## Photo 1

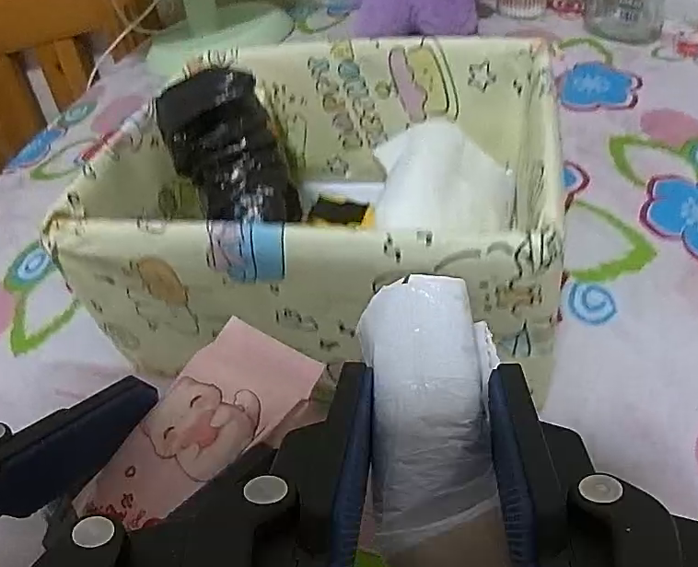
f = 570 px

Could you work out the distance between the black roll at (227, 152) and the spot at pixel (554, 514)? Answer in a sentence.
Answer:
Taking depth into account, the black roll at (227, 152) and the spot at pixel (554, 514) are 19.5 cm apart.
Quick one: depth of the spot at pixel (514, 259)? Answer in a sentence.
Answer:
The spot at pixel (514, 259) has a depth from the camera of 15.5 cm.
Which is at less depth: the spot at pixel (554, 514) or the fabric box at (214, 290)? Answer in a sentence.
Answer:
Of the spot at pixel (554, 514) and the fabric box at (214, 290), nearest the camera position is the spot at pixel (554, 514).
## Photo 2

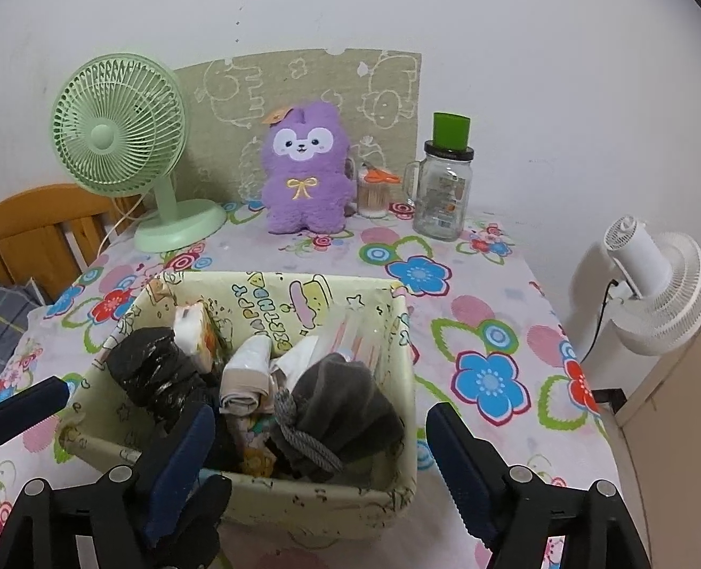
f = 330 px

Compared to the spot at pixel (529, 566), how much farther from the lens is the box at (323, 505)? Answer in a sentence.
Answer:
Behind the spot at pixel (529, 566), at a greater camera distance, sits the box at (323, 505), by 7.2 cm.
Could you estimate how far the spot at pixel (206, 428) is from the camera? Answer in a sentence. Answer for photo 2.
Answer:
The scene depth at the spot at pixel (206, 428) is 9.6 cm.
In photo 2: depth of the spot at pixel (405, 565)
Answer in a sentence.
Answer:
The scene depth at the spot at pixel (405, 565) is 15.2 cm.
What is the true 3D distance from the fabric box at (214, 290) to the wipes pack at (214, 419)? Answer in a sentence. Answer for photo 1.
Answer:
The segment joining the fabric box at (214, 290) and the wipes pack at (214, 419) has a length of 6.6 cm.
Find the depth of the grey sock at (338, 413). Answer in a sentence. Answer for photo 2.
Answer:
From the lens, the grey sock at (338, 413) is about 13.1 cm away.
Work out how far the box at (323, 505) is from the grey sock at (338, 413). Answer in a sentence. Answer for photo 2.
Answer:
The grey sock at (338, 413) lies at a distance from the box at (323, 505) of about 4.1 cm.
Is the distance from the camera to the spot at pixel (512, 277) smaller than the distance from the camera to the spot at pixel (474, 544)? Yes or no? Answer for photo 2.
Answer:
No
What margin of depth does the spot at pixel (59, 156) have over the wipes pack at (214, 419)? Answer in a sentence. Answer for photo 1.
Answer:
The difference in camera distance, the spot at pixel (59, 156) minus the wipes pack at (214, 419), is 33.5 cm.
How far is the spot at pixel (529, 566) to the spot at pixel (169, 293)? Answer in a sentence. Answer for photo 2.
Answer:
The actual distance between the spot at pixel (529, 566) and the spot at pixel (169, 293) is close to 27.2 cm.
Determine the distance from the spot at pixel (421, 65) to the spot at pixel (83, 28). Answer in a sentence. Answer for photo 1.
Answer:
Between the spot at pixel (421, 65) and the spot at pixel (83, 28), the distance is 65.2 cm.
